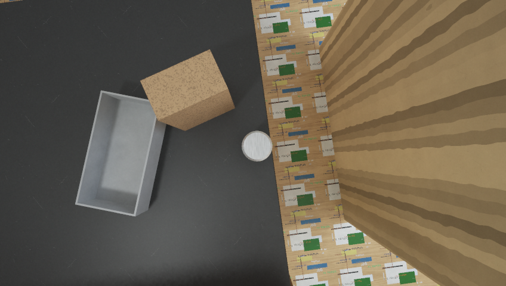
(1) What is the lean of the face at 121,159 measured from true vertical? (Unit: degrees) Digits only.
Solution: 90
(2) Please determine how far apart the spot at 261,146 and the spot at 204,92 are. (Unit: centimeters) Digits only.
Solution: 16.9
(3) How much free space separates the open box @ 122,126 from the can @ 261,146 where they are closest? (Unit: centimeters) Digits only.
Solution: 20.6
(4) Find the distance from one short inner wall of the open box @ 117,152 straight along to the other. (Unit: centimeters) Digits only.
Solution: 25.8
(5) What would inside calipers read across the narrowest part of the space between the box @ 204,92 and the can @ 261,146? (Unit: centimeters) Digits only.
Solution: 8.3
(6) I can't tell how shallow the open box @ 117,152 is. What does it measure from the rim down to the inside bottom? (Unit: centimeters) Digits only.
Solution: 7.5
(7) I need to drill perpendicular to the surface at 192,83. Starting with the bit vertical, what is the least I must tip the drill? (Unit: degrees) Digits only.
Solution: 0
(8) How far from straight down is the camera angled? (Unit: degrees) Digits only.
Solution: 3
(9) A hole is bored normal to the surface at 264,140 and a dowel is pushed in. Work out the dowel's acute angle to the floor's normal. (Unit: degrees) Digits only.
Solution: 1
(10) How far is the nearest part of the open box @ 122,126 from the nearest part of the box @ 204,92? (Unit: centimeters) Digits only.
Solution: 1.1
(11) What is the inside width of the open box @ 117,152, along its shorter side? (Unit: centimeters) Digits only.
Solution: 13.1
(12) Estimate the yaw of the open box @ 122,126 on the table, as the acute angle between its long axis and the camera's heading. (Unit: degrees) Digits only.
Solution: 11
